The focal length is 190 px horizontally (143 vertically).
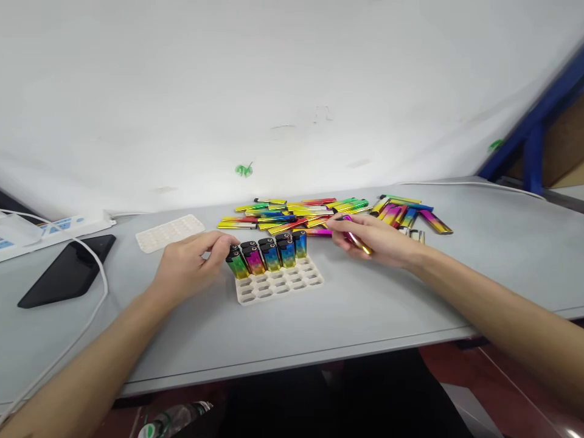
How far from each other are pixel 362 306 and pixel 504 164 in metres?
0.621

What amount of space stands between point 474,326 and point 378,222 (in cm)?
17.3

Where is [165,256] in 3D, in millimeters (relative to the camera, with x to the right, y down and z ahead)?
(-140, 55, 206)

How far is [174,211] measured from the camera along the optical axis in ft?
1.519

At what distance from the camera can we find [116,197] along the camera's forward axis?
427mm

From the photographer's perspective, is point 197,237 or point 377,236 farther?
point 377,236

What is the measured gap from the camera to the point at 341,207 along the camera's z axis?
41.6 cm

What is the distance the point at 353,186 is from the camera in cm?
52.4

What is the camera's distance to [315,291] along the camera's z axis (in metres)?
0.262

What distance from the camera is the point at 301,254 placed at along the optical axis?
30.6 centimetres

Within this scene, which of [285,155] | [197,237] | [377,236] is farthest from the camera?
[285,155]

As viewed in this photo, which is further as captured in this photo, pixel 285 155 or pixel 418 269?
pixel 285 155

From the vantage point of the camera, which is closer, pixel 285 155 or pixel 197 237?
pixel 197 237

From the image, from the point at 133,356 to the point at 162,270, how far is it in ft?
0.356

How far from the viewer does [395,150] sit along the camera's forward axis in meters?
0.470

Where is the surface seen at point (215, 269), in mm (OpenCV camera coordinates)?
(-87, 76, 212)

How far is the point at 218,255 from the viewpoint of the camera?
214 millimetres

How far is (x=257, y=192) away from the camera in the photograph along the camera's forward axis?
0.468m

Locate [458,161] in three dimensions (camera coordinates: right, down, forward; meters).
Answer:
(0.424, -0.195, 0.528)

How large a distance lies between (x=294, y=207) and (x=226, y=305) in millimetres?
264

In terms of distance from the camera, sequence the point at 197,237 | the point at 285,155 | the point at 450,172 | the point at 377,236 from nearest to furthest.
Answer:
the point at 197,237 < the point at 377,236 < the point at 285,155 < the point at 450,172

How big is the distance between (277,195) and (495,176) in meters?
0.600

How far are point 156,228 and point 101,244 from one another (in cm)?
10.1
